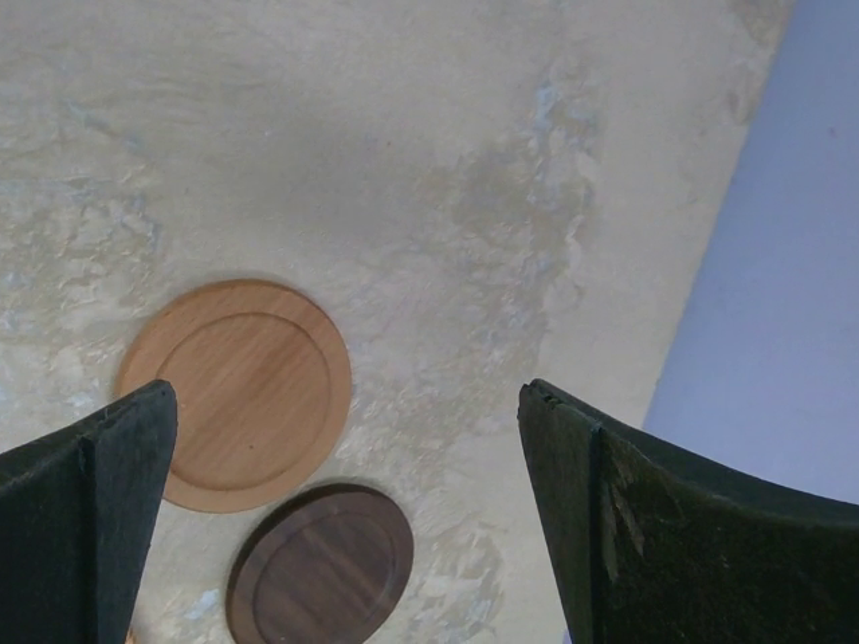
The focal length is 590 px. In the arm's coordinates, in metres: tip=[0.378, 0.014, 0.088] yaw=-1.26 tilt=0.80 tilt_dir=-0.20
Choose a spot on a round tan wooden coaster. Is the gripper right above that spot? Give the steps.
Round tan wooden coaster: pixel (244, 348)
Where the gripper would land: (258, 333)
Offset right in the image ≈ -0.006 m
Offset up in the image ≈ -0.005 m
Image right, in the arm's axes = (cos(yaw), sin(yaw)) = (cos(-1.26), sin(-1.26)) = (0.306, -0.952)
Image up, in the arm's axes = (-sin(yaw), cos(yaw)) = (0.952, 0.306)
Move = offset right × image right + offset up × image up = -0.006 × (0.306, -0.952) + (-0.005) × (0.952, 0.306) = (-0.007, 0.004) m
New position = tip + move = (0.378, 0.014) + (-0.007, 0.004) = (0.371, 0.018) m
Distance to move = √((-0.007)² + 0.004²) = 0.008 m
Lined up (within 0.02 m)? 0.008 < 0.02, so yes
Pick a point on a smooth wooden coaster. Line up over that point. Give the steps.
Smooth wooden coaster: pixel (324, 562)
Where the gripper would land: (258, 333)
Offset right in the image ≈ 0.026 m
Offset up in the image ≈ -0.106 m
Image right, in the arm's axes = (cos(yaw), sin(yaw)) = (cos(-1.26), sin(-1.26)) = (0.306, -0.952)
Image up, in the arm's axes = (-sin(yaw), cos(yaw)) = (0.952, 0.306)
Move = offset right × image right + offset up × image up = 0.026 × (0.306, -0.952) + (-0.106) × (0.952, 0.306) = (-0.093, -0.057) m
New position = tip + move = (0.378, 0.014) + (-0.093, -0.057) = (0.285, -0.043) m
Distance to move = √((-0.093)² + (-0.057)²) = 0.109 m
Lined up before the move (within 0.02 m)? 0.109 ≥ 0.02, so no
